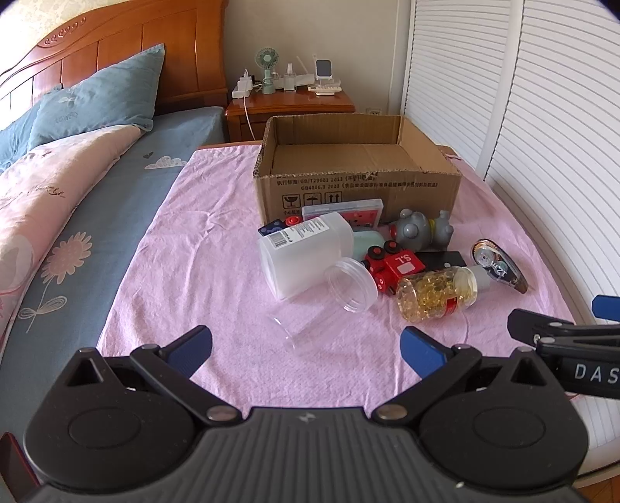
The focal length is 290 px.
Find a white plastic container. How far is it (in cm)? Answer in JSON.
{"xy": [295, 255], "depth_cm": 25.5}
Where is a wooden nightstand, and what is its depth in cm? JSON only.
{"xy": [261, 105], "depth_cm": 94.1}
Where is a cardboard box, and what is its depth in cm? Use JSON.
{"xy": [319, 158], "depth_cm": 47.3}
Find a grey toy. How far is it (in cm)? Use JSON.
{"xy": [416, 233], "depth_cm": 30.7}
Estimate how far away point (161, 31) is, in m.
0.814
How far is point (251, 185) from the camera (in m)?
0.439
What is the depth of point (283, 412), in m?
0.059
